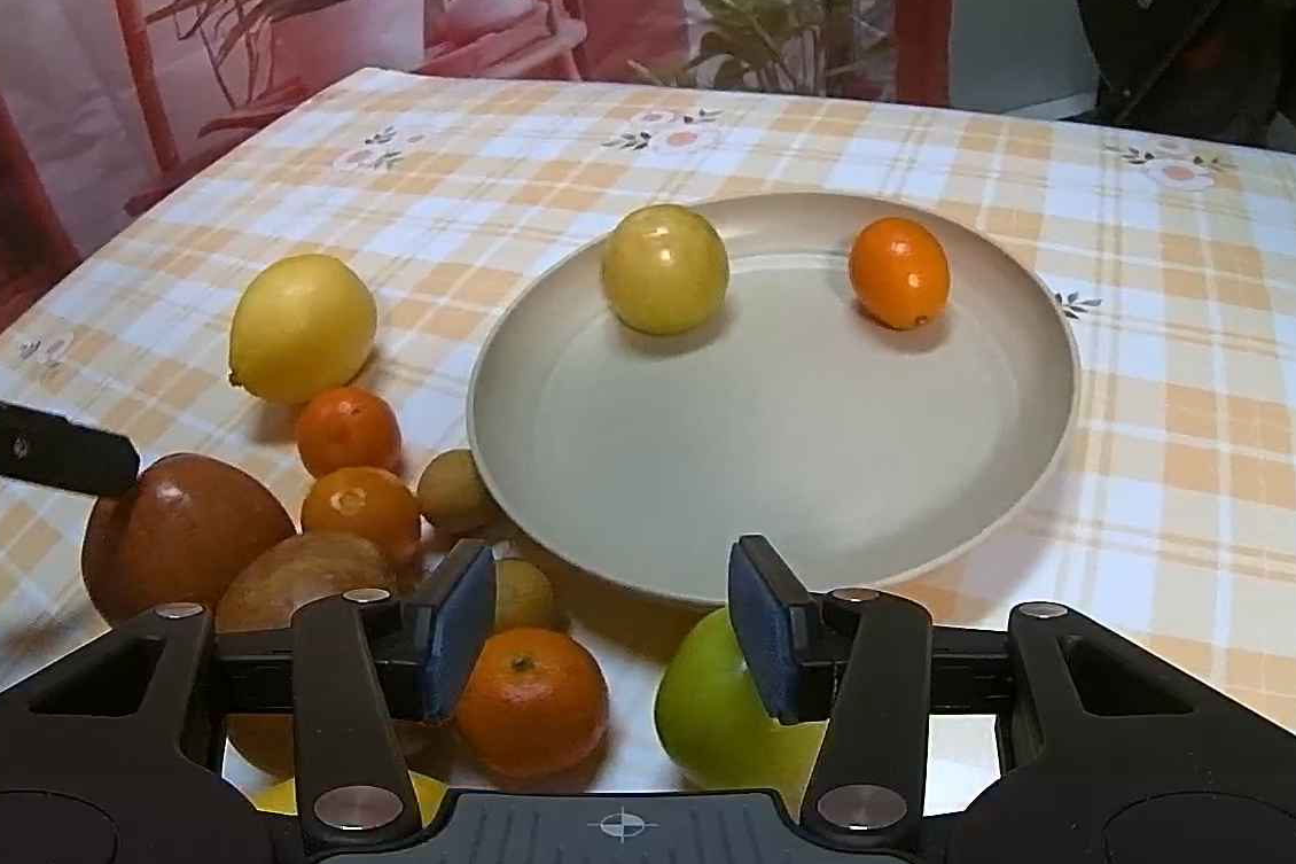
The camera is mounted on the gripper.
Q1. check: width of the yellow fruit < 7.8 cm? (yes/no)
A1. Yes

Q2. From the camera's point of view, which is nearer: the plate or the green apple?
A2. green apple

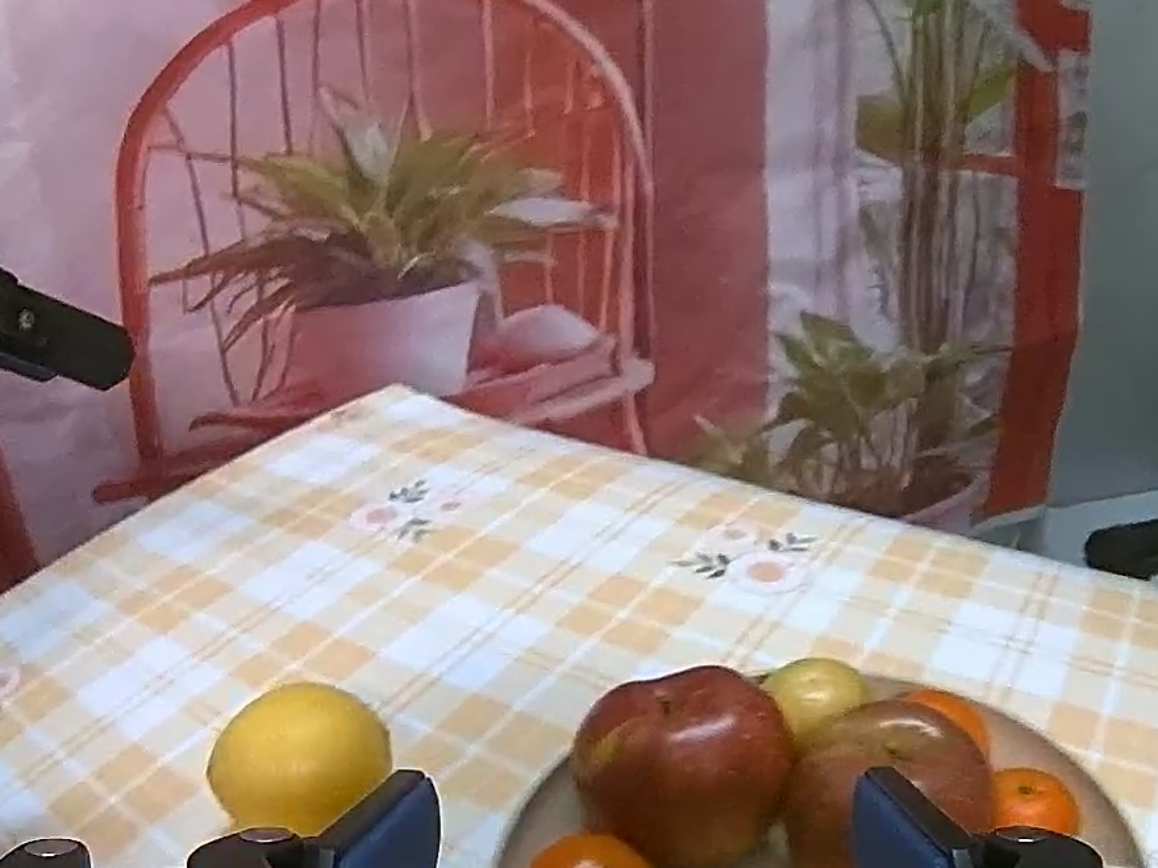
Q3. From the camera's point of view, which is nearer: the large yellow lemon-like fruit or the orange-checked floral tablecloth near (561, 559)?
A3. large yellow lemon-like fruit

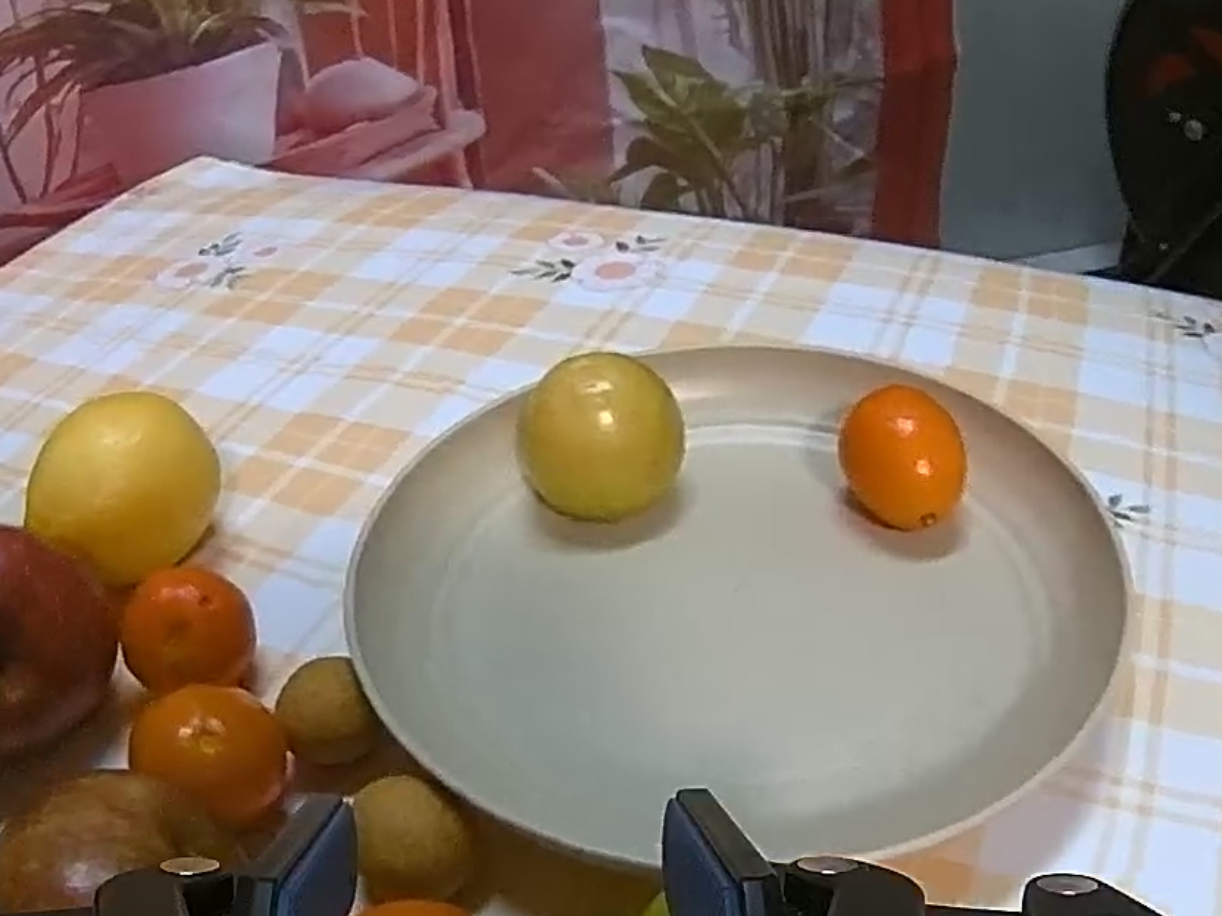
Q4. From the camera's point of view, which is nearer: the brownish apple or the lemon?
A4. brownish apple

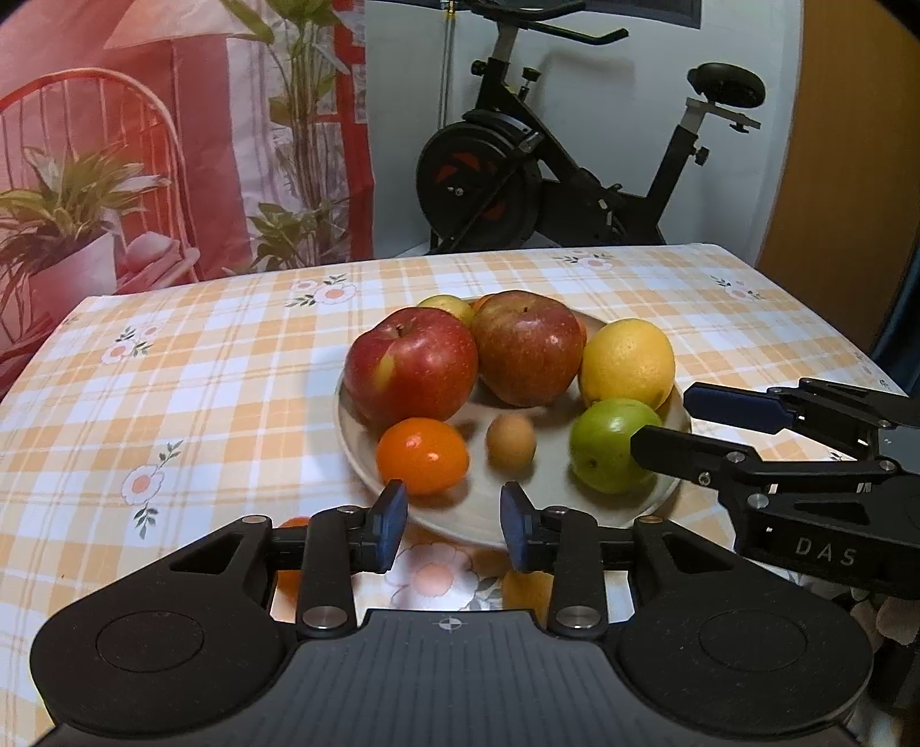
Q5. From the camera's point of view, which is nearer: the pale plate or the exercise bike?
A5. pale plate

